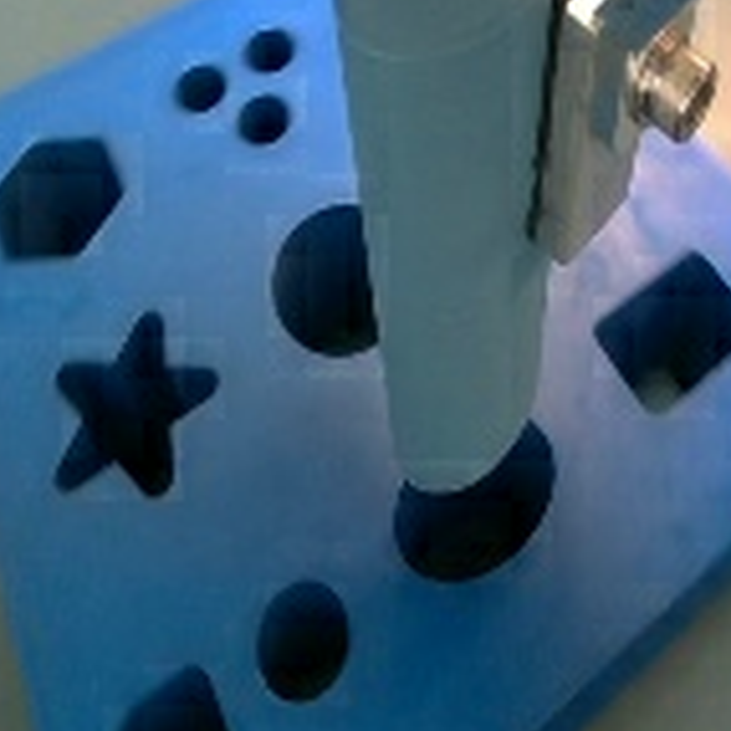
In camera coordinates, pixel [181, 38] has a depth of 29.2 cm.
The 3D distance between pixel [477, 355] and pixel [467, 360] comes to 0.2 cm.
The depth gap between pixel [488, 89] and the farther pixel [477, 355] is 3.8 cm.
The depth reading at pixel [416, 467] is 17.8 cm.
